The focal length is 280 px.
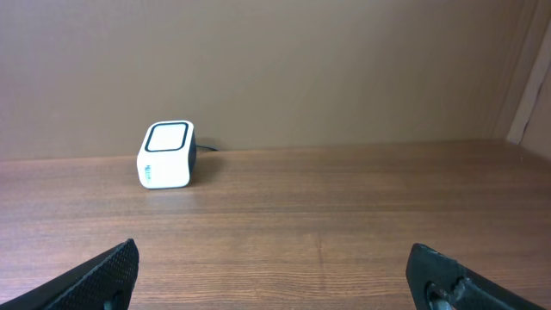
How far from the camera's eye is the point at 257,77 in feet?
1.875

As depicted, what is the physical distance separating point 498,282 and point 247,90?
49.1 centimetres

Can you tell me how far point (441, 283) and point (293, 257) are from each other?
0.279 meters

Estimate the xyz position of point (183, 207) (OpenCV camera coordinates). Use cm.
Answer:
(-14.1, 8.5, 44.0)

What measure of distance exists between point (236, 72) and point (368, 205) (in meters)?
0.357

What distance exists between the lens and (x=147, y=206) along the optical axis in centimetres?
44.9

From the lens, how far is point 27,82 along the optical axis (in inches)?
22.33

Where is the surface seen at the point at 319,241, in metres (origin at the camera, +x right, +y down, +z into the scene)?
(0.061, 0.114, 0.362)

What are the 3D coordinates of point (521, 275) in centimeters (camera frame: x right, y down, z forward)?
(27.0, 13.2, 30.1)

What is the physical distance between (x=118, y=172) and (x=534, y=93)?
0.866 m

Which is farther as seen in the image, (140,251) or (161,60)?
(161,60)

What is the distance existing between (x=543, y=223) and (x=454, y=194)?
10.7 centimetres

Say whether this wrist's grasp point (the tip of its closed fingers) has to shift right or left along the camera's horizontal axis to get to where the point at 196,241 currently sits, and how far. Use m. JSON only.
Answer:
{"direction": "left", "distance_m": 0.101}

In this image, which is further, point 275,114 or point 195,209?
point 275,114

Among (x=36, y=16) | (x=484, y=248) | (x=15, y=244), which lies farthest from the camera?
(x=36, y=16)

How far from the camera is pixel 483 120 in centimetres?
61.7

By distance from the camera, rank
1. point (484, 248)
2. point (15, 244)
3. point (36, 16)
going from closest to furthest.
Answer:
point (484, 248), point (15, 244), point (36, 16)

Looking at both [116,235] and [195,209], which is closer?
[116,235]

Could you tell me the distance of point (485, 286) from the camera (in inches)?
2.55

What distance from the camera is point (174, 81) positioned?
57.3 centimetres

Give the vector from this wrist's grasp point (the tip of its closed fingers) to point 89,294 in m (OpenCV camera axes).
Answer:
(-0.047, 0.001, -0.024)

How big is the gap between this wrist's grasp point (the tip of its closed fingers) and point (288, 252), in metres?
0.266

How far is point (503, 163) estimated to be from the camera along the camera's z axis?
0.529 meters

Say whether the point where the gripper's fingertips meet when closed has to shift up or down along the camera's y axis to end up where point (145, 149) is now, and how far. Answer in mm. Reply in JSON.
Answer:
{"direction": "up", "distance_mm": 43}

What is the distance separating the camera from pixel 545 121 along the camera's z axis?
0.552 metres

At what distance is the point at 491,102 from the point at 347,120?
1.024 ft

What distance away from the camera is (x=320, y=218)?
1.325 ft
